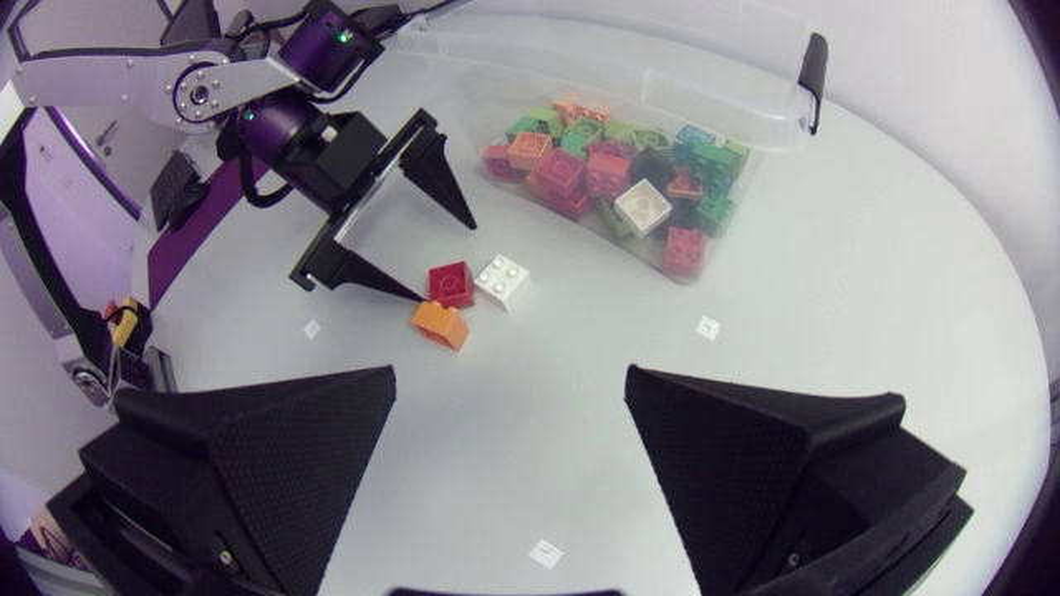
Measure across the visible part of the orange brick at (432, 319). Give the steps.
Physical size ≈ 4.2 cm
Edges: (414, 312), (466, 334)
Size in the image = sqrt((466 - 414)^2 + (334 - 312)^2) = 56 px
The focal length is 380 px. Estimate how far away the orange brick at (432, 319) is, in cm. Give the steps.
Distance = focal length * physical size / size in the image = 380 * 4.2 / 56 = 28.5 cm
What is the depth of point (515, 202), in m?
0.355
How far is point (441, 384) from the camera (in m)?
0.273
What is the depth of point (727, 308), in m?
0.257
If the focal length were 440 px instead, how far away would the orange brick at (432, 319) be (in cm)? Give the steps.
Distance = focal length * physical size / size in the image = 440 * 4.2 / 56 = 33.0 cm
